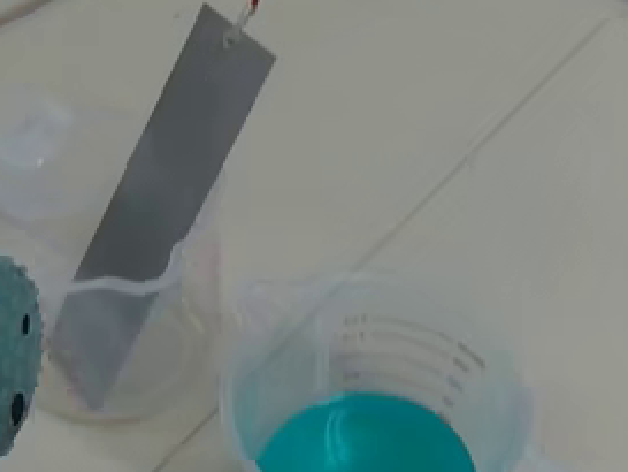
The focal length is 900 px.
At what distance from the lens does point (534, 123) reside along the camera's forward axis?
1.662 ft

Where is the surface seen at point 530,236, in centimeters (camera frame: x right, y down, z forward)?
(10.9, 0.0, 44.7)

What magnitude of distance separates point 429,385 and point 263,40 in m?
0.29

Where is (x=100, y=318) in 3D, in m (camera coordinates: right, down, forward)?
(-0.076, 0.030, 0.347)

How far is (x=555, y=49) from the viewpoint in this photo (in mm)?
555

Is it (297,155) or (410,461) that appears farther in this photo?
(297,155)

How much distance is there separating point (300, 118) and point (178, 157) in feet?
0.57

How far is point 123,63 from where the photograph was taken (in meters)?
0.52

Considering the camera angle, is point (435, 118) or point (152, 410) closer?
point (152, 410)

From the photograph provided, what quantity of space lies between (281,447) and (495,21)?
355mm

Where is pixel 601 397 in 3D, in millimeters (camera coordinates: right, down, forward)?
(126, 71, 382)

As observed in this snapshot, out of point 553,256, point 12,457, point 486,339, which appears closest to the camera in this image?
point 486,339

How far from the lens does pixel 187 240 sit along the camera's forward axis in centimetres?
32.9

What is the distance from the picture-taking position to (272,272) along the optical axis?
1.395ft

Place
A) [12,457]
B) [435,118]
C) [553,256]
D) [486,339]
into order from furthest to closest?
[435,118]
[553,256]
[12,457]
[486,339]

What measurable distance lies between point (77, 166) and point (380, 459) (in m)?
0.16

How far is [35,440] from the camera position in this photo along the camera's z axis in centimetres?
36.3

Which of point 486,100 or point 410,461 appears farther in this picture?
point 486,100

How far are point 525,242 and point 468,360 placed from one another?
0.502ft

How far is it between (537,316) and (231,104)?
7.06 inches

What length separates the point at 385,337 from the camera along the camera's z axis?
0.31 m

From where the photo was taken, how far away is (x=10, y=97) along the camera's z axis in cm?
49.9

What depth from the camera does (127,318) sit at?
1.117 ft
